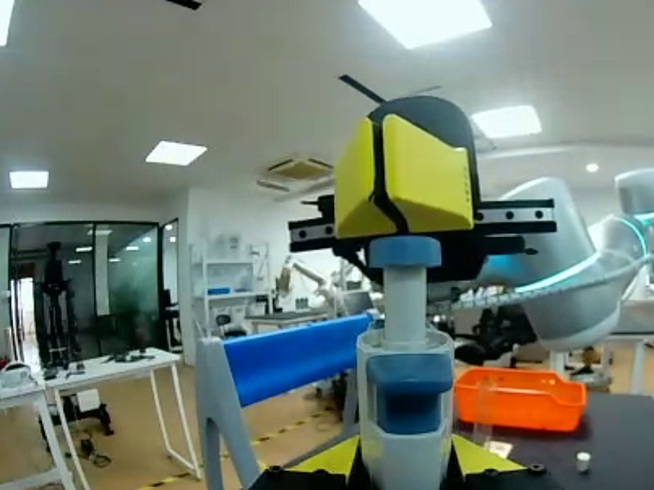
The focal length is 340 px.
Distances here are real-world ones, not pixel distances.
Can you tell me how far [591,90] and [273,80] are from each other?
2.579 meters

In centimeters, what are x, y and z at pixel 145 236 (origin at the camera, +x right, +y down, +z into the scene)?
(-324.5, -29.6, 552.9)

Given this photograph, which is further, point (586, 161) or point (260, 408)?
point (586, 161)

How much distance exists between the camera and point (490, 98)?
2.607 meters

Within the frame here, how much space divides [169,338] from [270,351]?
19.893 ft

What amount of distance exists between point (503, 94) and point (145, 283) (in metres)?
5.782

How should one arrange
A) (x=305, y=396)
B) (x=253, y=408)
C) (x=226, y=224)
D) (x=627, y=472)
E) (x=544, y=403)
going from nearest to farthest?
(x=627, y=472) < (x=544, y=403) < (x=253, y=408) < (x=305, y=396) < (x=226, y=224)

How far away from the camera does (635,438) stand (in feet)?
1.198

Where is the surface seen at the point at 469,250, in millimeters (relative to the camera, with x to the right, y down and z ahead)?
(69, 1, 158)

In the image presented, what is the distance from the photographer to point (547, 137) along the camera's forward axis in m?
3.182

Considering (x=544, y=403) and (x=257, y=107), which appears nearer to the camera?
(x=544, y=403)

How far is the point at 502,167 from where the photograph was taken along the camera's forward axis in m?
4.202

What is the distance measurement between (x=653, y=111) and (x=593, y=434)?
3333 millimetres

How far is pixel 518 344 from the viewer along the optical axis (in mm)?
2659

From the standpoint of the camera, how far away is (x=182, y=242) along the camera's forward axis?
4925 millimetres

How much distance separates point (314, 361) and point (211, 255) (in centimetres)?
487.1

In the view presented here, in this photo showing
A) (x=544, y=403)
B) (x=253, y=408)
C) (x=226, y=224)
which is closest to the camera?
(x=544, y=403)

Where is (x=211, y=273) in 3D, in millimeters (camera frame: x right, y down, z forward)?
(-1706, 355, 4881)

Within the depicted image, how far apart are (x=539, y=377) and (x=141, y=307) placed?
19.753ft

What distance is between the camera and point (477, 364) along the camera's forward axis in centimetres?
210.1

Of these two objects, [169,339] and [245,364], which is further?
[169,339]

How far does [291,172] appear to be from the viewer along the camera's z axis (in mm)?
4699

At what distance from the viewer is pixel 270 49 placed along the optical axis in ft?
6.904
